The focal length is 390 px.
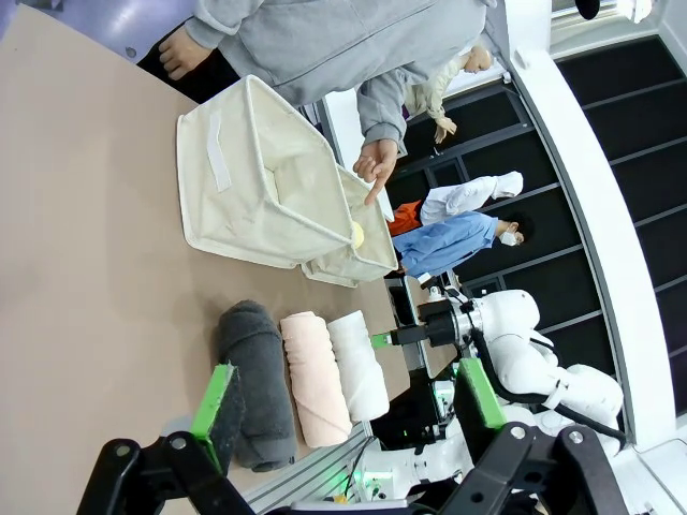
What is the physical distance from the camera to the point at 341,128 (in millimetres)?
1493

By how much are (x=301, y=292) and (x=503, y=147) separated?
3786mm

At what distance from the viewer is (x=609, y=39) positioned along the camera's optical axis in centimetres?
307.1

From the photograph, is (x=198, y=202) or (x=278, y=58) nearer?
(x=198, y=202)

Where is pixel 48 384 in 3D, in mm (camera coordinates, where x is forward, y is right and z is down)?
(250, -248, 102)

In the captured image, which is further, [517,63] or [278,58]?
[517,63]

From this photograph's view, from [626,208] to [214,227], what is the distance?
404.6 centimetres

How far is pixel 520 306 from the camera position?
70.4 centimetres

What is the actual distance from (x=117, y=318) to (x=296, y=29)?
60.4 cm

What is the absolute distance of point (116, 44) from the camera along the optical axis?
50.73 inches

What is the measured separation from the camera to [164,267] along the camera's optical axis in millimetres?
430

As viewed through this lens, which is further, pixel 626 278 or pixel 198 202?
pixel 626 278

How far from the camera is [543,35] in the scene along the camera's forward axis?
3.203 meters

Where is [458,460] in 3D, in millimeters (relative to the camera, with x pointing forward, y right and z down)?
(918, 309, 528)

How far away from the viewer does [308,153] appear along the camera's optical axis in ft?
2.396

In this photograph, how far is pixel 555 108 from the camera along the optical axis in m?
3.460

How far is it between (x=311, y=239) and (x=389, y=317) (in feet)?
2.231
